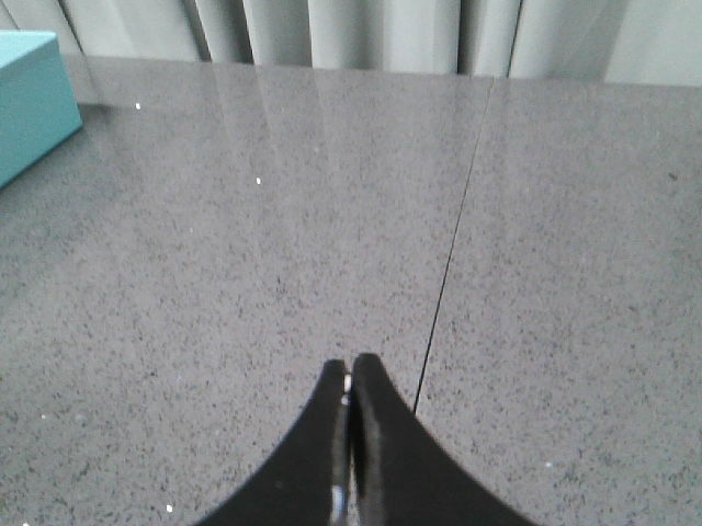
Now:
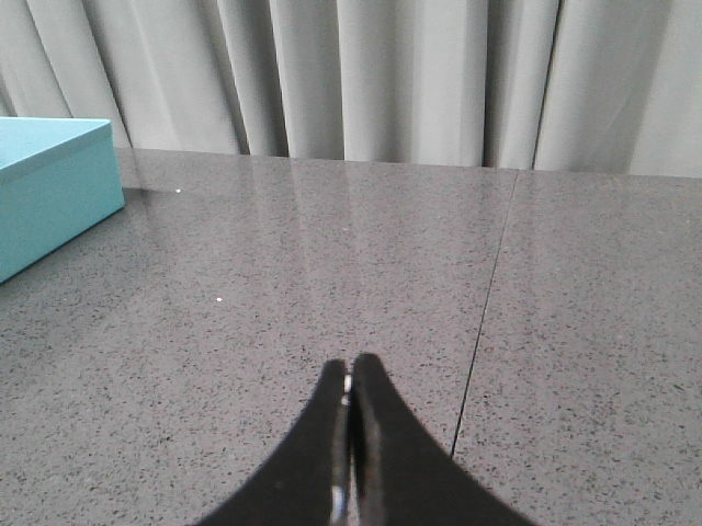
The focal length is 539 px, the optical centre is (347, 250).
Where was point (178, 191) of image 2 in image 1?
[138, 106]
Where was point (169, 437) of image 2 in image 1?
[153, 373]
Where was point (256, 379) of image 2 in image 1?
[234, 312]
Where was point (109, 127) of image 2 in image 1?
[56, 40]
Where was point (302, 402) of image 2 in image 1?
[279, 336]
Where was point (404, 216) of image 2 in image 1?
[376, 133]
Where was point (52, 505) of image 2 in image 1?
[46, 443]
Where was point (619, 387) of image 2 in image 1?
[578, 310]
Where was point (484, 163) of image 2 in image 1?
[458, 71]
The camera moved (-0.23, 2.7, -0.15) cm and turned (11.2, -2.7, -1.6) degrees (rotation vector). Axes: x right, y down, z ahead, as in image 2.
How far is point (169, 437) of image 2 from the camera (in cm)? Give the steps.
Same point in image 1: (153, 373)
Lens distortion: small
Without the rotation = (153, 373) rotated by (-11.2, 2.7, 1.6) degrees = (165, 482)
Disparity in y = 482 - 437 = 45 px
Pixels from centre = 482 - 250 = 232 px
Depth = (focal length · move down - pixels from centre · move ahead) / disparity = (539 · 2.7 - 232 · (-0.15)) / 45 = (1455.3 - (-34.8)) / 45 = 1490.1 / 45 = 33.1 cm
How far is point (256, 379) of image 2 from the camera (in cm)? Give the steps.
Same point in image 1: (234, 312)
Lens distortion: small
Without the rotation = (234, 312) rotated by (-11.2, 2.7, 1.6) degrees = (253, 419)
Disparity in y = 419 - 379 = 40 px
Pixels from centre = 419 - 250 = 169 px
Depth = (focal length · move down - pixels from centre · move ahead) / disparity = (539 · 2.7 - 169 · (-0.15)) / 40 = (1455.3 - (-25.35)) / 40 = 1480.65 / 40 = 37.0 cm
